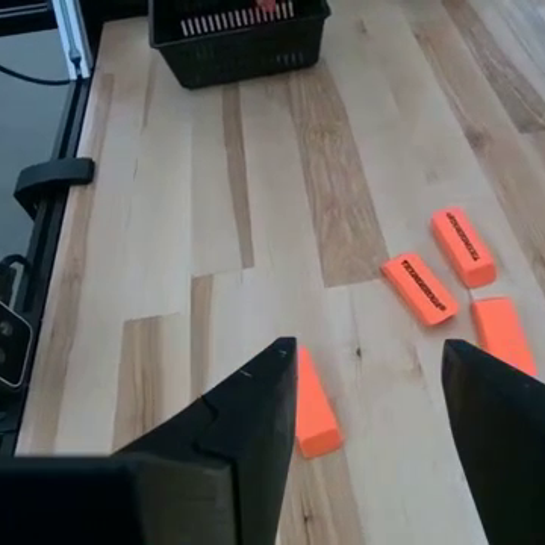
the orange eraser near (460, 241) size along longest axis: 5.9 cm
